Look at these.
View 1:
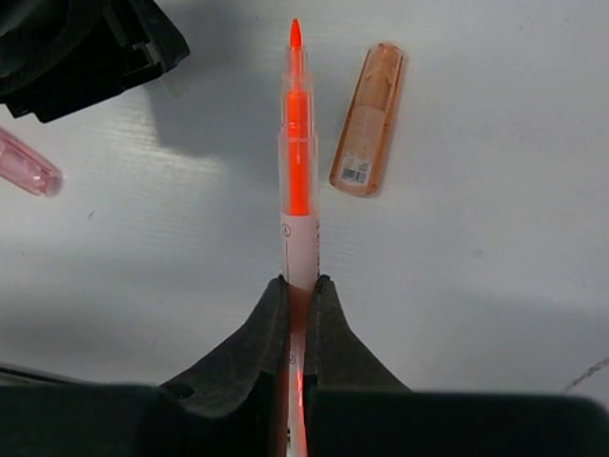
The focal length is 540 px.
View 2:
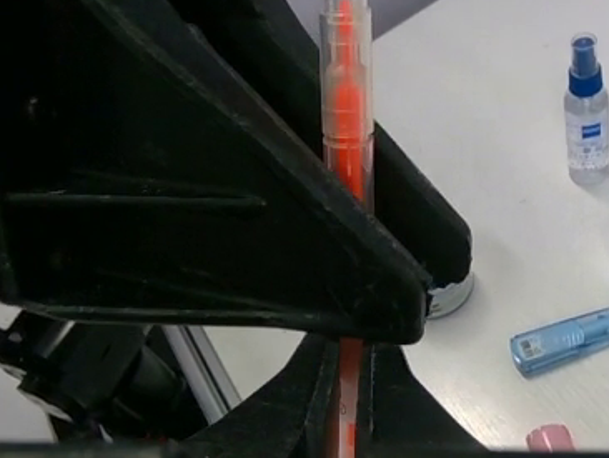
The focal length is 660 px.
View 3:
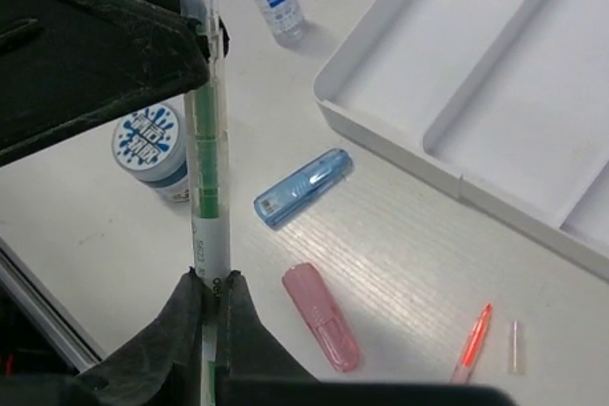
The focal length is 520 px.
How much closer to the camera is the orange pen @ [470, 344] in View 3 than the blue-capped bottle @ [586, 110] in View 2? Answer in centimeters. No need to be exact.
12 cm
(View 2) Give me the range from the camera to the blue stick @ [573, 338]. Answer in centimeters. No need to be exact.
approximately 44 cm
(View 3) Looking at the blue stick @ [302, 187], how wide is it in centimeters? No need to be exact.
approximately 3 cm
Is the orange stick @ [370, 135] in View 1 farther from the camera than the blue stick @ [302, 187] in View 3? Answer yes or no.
no
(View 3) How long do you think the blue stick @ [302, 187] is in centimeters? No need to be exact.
approximately 8 cm
